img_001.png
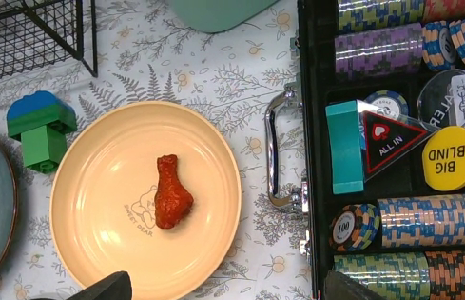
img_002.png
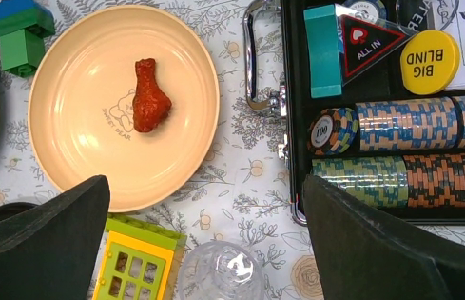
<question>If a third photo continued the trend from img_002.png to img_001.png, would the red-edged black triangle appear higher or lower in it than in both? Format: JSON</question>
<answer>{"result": "lower"}</answer>
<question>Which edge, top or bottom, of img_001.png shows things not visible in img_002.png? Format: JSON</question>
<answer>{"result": "top"}</answer>
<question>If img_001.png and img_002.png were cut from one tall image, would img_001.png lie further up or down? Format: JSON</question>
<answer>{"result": "up"}</answer>
